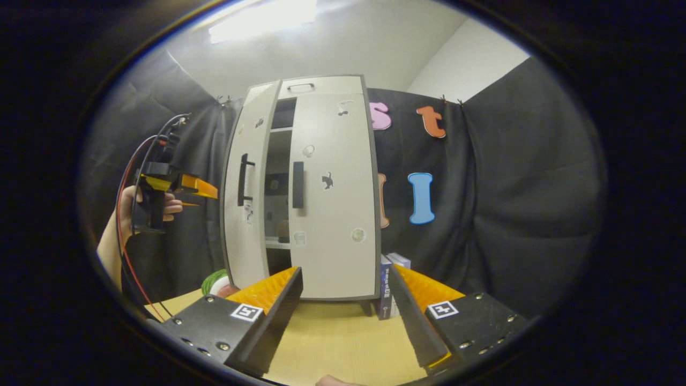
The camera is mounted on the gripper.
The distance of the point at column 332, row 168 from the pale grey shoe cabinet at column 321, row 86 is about seventeen inches.
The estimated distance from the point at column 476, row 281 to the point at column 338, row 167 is forty-nine inches.
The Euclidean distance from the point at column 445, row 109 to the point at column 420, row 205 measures thirty-two inches.
